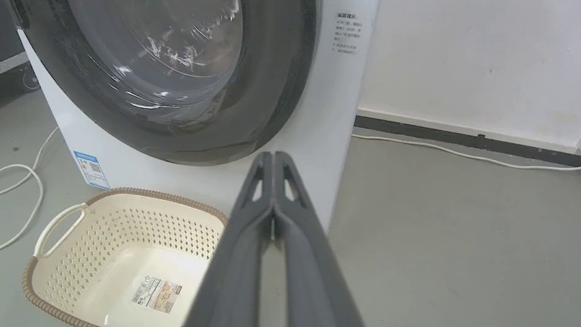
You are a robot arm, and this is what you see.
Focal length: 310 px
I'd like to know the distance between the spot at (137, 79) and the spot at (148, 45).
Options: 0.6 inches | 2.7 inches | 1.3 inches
2.7 inches
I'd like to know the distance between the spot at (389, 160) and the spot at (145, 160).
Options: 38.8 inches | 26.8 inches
26.8 inches
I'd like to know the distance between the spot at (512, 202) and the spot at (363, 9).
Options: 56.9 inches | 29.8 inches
29.8 inches
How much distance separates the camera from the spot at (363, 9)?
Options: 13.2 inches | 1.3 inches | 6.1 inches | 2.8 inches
13.2 inches
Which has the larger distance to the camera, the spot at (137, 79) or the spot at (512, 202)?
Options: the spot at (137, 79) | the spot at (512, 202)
the spot at (512, 202)
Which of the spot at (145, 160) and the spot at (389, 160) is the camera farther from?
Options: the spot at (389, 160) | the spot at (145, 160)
the spot at (389, 160)
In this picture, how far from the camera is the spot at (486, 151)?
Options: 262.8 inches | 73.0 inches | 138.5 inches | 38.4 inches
38.4 inches
